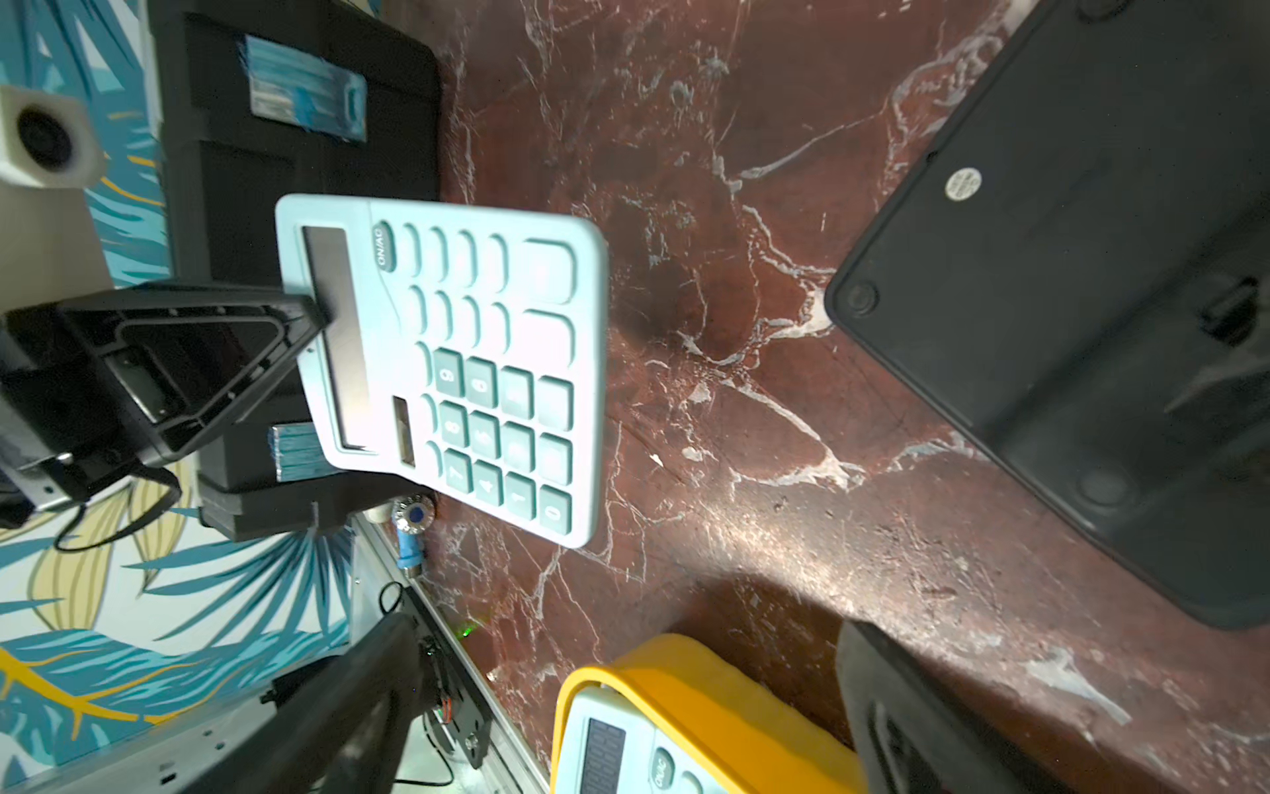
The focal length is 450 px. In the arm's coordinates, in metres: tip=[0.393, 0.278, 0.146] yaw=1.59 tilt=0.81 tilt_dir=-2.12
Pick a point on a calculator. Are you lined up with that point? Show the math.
Calculator: at (452, 370)
Spot straight below the gripper: (831, 499)
Offset right in the image: about -0.108 m
Offset up in the image: about 0.052 m
Image right, in the arm's axes = (cos(yaw), sin(yaw)) = (cos(1.59), sin(1.59)) = (-0.019, 1.000)
Image up, in the arm's axes = (-sin(yaw), cos(yaw)) = (-1.000, -0.019)
Move = offset right * image right + offset up * image up = -0.108 * (-0.019, 1.000) + 0.052 * (-1.000, -0.019) = (-0.050, -0.109) m
Goal = tip + move = (0.393, 0.278) + (-0.050, -0.109) = (0.343, 0.169) m
Length of the move = sqrt((-0.050)^2 + (-0.109)^2) = 0.120 m
Lined up (within 0.02 m)? 0.120 >= 0.02, so no
